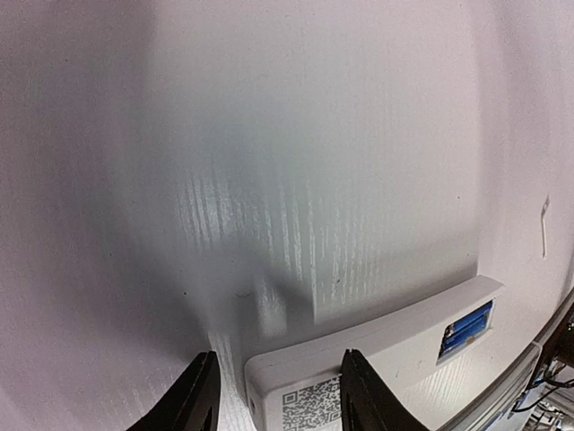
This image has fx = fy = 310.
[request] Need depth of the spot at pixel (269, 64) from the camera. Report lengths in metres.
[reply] 0.087 metres
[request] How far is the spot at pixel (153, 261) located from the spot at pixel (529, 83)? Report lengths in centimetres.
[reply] 26.2 centimetres
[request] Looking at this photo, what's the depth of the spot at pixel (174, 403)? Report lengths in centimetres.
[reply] 6.2 centimetres
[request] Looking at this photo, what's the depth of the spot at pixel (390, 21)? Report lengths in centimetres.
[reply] 10.2 centimetres
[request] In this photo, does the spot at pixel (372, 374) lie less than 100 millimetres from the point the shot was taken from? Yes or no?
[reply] yes
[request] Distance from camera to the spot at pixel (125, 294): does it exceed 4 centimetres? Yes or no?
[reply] yes
